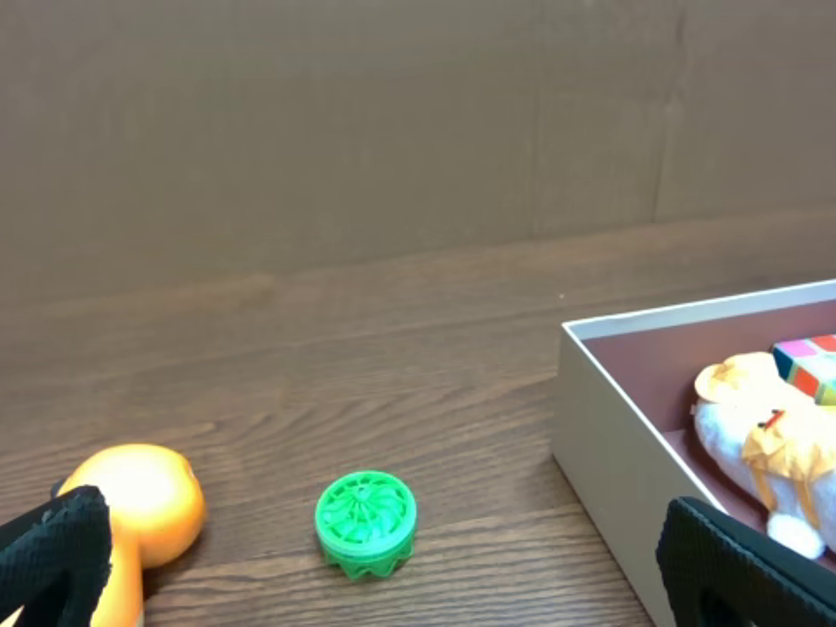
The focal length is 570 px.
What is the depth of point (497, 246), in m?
0.623
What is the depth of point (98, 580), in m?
0.092
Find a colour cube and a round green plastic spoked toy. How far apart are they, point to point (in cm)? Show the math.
Colour cube: at (829, 364), depth ≈ 30.1 cm
Round green plastic spoked toy: at (364, 505), depth ≈ 28.7 cm
Gap across the image ≈ 25.9 cm
Depth gap = 30.1 - 28.7 = 1.4 cm
Distance = √(gap across the image² + depth gap²) = √(25.9² + 1.4²) = 25.9 cm
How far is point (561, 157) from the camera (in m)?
0.593
